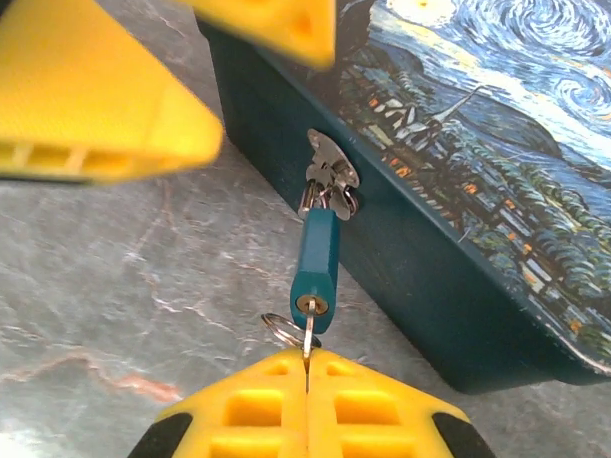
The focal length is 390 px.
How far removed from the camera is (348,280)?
0.539 feet

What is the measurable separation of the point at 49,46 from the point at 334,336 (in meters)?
0.127

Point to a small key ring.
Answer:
[281,326]

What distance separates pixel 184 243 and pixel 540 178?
13.4 cm

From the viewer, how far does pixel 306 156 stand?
0.440 feet

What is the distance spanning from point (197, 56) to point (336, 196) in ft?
0.495

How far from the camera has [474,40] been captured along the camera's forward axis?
0.124 meters

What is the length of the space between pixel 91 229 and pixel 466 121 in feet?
0.507

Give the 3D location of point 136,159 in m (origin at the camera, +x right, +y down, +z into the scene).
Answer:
(-0.045, -0.018, 0.103)

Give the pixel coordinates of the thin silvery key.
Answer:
(307, 341)

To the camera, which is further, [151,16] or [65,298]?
[151,16]

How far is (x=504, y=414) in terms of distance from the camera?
14.3 centimetres

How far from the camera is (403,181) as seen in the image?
0.101 meters

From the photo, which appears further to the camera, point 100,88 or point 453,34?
point 453,34

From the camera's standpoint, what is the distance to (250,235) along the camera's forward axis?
17.2 centimetres

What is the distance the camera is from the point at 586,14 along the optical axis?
13.3cm

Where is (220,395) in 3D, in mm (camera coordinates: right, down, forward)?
(-15, 30, 71)

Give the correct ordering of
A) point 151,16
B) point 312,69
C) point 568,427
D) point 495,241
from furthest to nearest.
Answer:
point 151,16
point 568,427
point 312,69
point 495,241

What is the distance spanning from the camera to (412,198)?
0.099m
